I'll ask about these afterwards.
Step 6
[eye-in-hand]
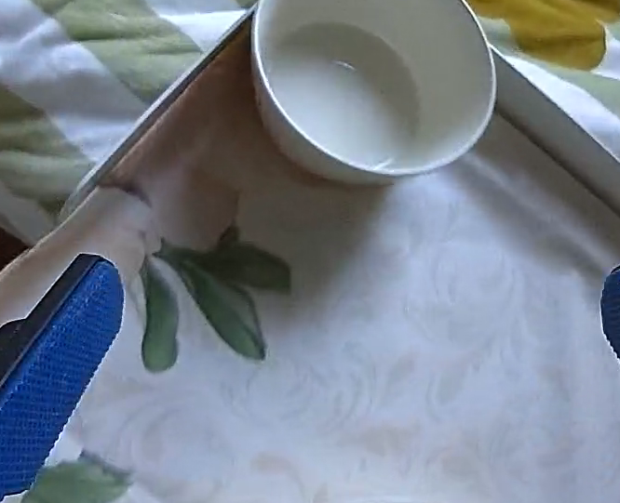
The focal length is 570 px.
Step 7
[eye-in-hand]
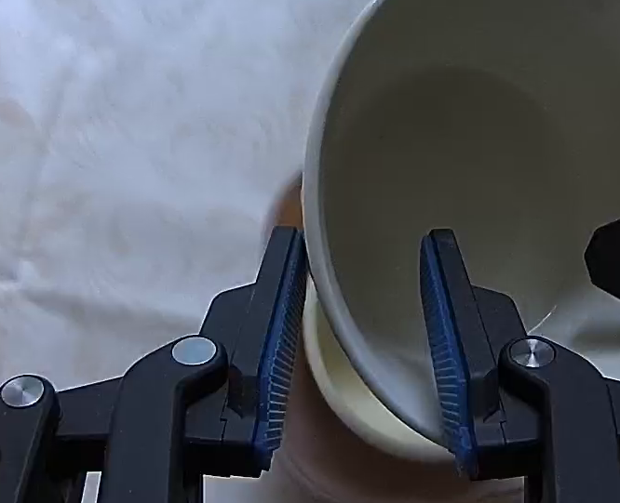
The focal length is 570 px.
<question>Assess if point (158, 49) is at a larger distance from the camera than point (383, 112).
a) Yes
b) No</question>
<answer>a</answer>
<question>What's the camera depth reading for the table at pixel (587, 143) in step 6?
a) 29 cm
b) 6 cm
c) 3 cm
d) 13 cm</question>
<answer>a</answer>
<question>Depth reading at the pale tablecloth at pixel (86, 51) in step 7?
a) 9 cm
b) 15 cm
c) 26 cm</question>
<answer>c</answer>
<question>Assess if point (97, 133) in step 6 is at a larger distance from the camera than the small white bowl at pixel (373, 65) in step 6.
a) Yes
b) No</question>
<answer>a</answer>
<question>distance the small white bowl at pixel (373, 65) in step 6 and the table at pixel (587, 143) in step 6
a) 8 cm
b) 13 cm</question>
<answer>b</answer>
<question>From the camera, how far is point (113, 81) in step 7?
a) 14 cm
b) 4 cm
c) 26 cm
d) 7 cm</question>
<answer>c</answer>
